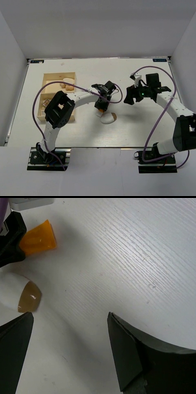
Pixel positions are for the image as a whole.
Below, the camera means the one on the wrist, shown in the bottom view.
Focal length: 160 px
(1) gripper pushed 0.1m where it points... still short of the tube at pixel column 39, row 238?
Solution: yes
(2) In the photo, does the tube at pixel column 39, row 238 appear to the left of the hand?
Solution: yes
